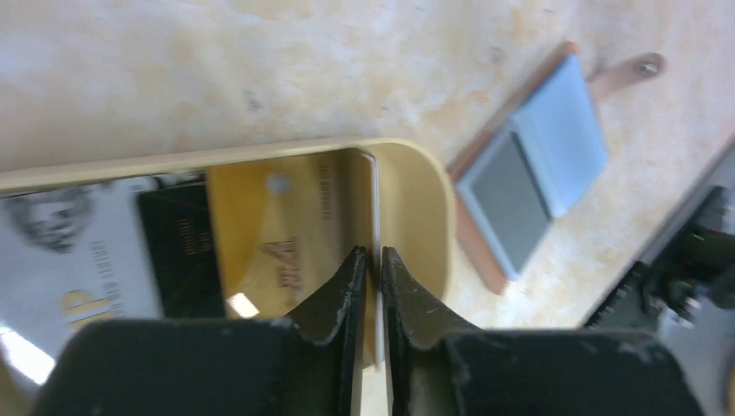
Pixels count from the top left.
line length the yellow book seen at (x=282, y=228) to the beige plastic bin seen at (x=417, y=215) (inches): 2.6
